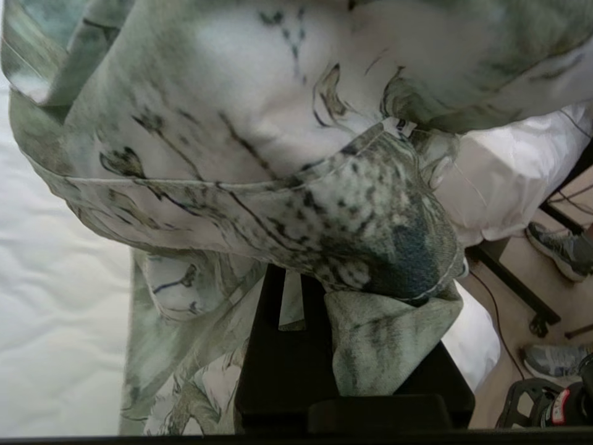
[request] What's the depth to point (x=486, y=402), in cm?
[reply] I'd say 119.8 centimeters.
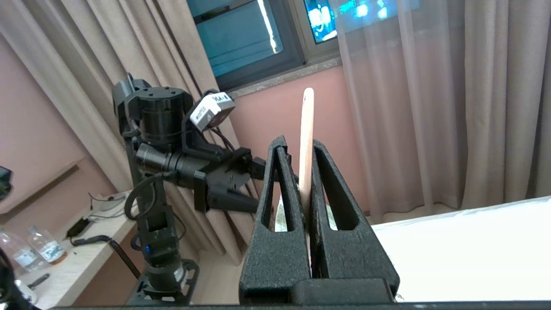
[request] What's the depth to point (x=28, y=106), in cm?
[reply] I'd say 140.6 centimeters.
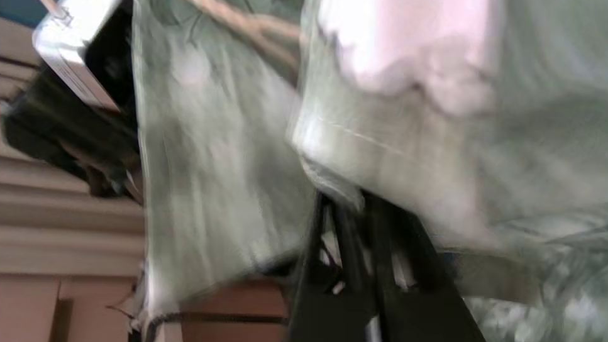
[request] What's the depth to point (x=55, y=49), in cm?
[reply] I'd say 17.0 centimeters.
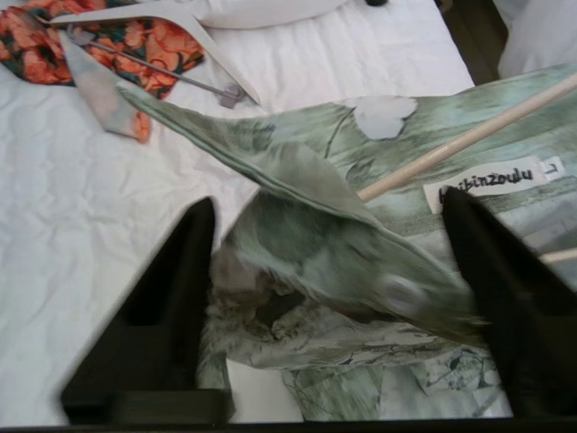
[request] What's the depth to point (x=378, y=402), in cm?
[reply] I'd say 53.3 centimeters.
